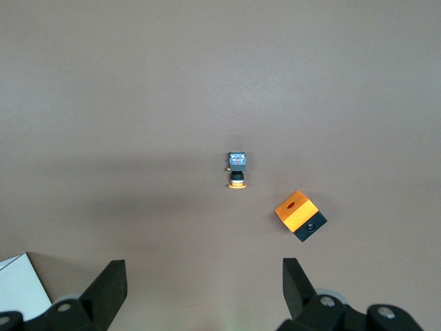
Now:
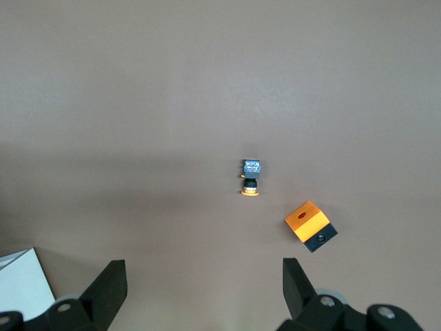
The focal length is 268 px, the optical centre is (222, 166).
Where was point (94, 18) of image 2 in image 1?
[68, 19]
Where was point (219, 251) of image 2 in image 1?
[211, 245]
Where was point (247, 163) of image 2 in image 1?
[232, 155]
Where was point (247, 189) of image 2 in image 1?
[234, 182]
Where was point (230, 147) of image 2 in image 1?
[214, 141]
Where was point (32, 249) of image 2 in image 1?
[24, 254]
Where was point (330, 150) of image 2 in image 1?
[316, 138]
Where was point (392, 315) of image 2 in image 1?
on the gripper
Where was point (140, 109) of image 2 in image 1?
[121, 109]
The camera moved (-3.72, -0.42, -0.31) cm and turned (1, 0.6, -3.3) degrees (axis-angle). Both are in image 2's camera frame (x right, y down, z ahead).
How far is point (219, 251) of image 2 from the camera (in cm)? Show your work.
Match in image 1: (211, 245)
Lens distortion: small
Corrected for the turn = (211, 245) rotated by (-1, -0.6, 3.3) degrees = (203, 249)
Disparity in x = 203 − 219 = -16 px
Pixels from centre = 203 − 222 = -19 px
Depth = (focal length × move right − pixels from centre × move ahead) / disparity = (268 × (-3.72) − (-19) × (-0.31)) / (-16) = (-996.96 − 5.89) / (-16) = -1002.85 / (-16) = 62.7 cm
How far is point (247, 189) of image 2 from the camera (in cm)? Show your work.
Match in image 1: (234, 182)
Lens distortion: small
Corrected for the turn = (234, 182) rotated by (-1, -0.6, 3.3) degrees = (230, 187)
Disparity in x = 230 − 247 = -17 px
Pixels from centre = 230 − 222 = 8 px
Depth = (focal length × move right − pixels from centre × move ahead) / disparity = (268 × (-3.72) − 8 × (-0.31)) / (-17) = (-996.96 − (-2.48)) / (-17) = -994.48 / (-17) = 58.5 cm
